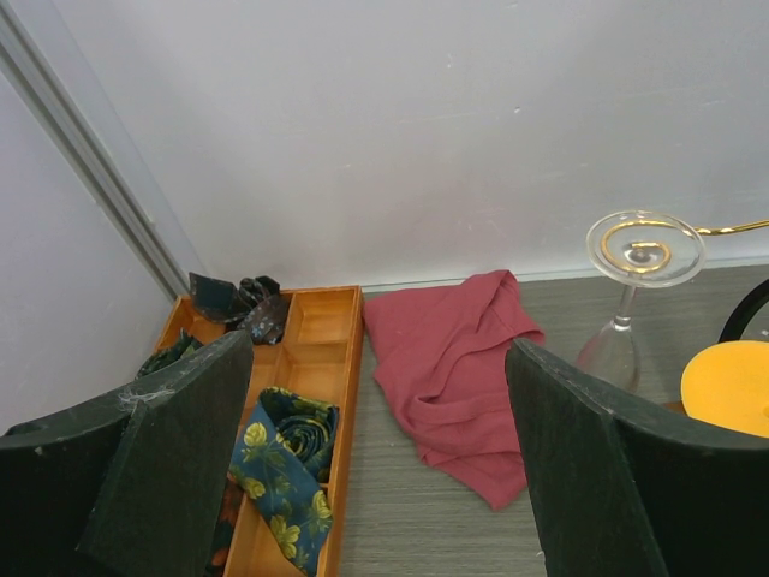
- Along the line the hand is pointing, how far ahead of the fingertips does the red cloth at column 441, row 339 lie in centimetres?
- 22.7 cm
- Is the wooden divided tray at column 316, row 361 on the gripper's right or left side?
- Left
- Which way is the red cloth at column 441, row 339 from the fingertips, left or right, and how far in centimetres?
- Right 6.8 cm
